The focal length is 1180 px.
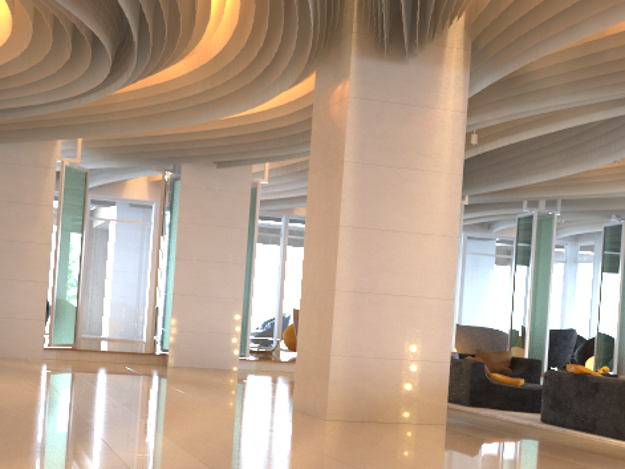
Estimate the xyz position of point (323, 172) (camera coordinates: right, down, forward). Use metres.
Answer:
(0.11, -0.63, 12.09)

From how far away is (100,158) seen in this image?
21.7 metres

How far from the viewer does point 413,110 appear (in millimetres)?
11645

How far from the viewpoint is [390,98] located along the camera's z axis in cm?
1159

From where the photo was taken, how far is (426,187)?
11.6 m

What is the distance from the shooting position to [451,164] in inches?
462

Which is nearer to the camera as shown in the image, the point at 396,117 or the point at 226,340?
the point at 396,117

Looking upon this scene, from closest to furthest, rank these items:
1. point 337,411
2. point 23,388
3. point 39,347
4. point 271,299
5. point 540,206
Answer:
1. point 337,411
2. point 23,388
3. point 39,347
4. point 540,206
5. point 271,299

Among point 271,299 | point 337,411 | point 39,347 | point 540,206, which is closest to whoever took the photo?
point 337,411

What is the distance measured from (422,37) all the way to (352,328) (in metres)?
2.95

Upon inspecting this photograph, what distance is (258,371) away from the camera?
68.4 ft

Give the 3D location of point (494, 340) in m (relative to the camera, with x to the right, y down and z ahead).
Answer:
(3.89, 2.27, 24.91)

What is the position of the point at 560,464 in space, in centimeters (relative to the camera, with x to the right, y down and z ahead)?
(185, 171, 861)

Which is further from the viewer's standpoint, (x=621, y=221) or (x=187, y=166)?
(x=621, y=221)

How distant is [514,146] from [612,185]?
2.35 m

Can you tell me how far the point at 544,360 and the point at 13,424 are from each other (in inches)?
605

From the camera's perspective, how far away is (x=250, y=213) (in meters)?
21.7

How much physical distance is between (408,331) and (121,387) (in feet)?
14.0

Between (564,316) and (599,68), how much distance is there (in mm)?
19563

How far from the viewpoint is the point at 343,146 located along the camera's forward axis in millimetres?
11488

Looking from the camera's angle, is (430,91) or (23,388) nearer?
(430,91)

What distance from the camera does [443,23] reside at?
11471mm

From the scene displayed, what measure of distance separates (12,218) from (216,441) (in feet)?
40.6
